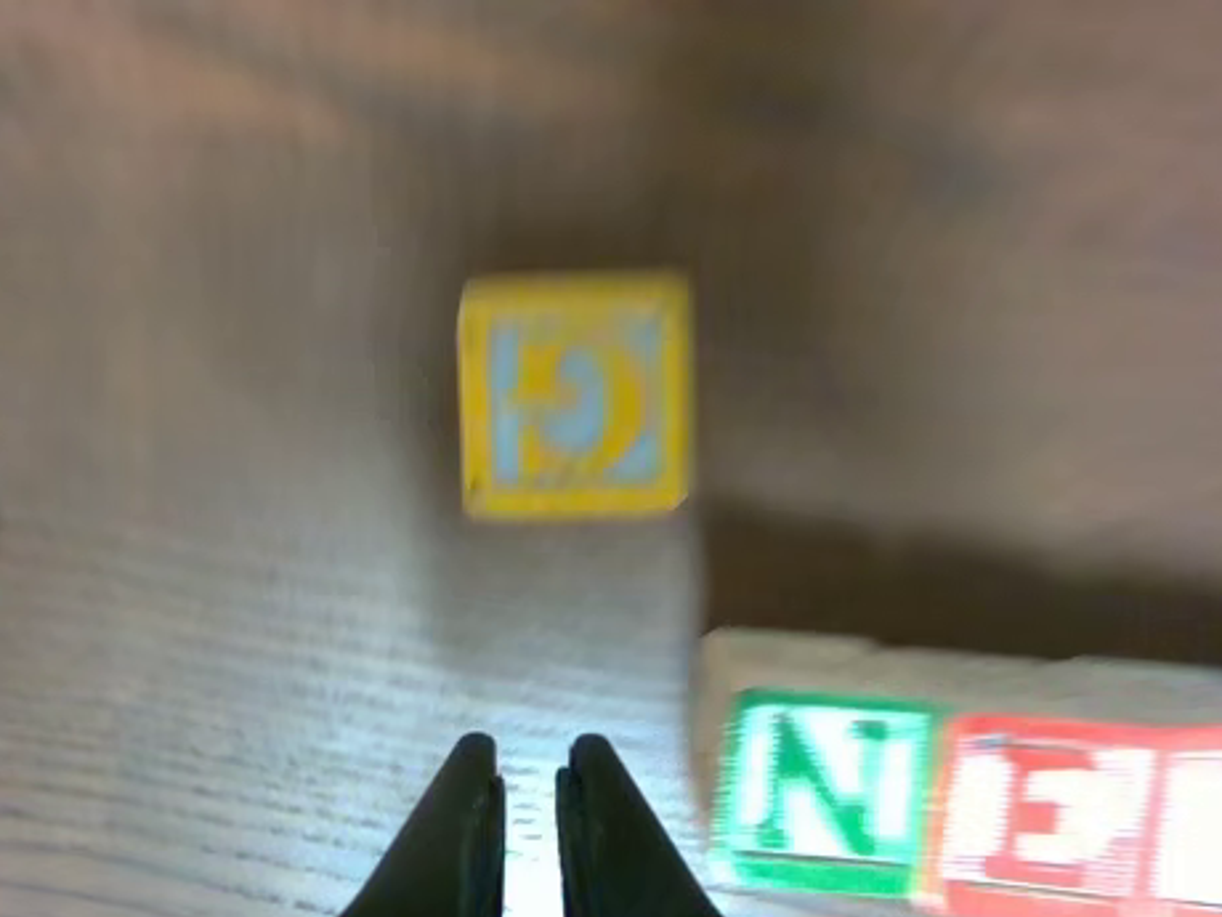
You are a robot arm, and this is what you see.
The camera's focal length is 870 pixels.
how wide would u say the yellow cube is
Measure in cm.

3.1

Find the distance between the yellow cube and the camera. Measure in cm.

11.6

